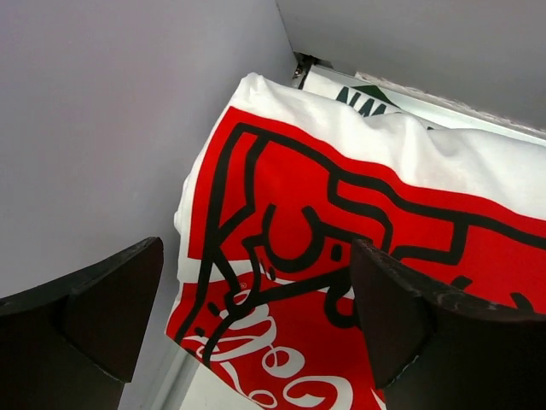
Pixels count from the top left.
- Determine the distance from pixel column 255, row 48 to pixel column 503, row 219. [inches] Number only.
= 8.5
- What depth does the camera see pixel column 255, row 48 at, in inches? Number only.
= 10.7
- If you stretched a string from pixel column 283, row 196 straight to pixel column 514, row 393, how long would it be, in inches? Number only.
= 6.9
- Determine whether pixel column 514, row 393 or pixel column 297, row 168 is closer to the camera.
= pixel column 514, row 393
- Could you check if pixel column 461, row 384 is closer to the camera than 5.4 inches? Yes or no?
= Yes.
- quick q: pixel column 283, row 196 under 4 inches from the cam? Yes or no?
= No.
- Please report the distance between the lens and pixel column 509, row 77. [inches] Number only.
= 8.7
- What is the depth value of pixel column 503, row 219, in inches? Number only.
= 7.9
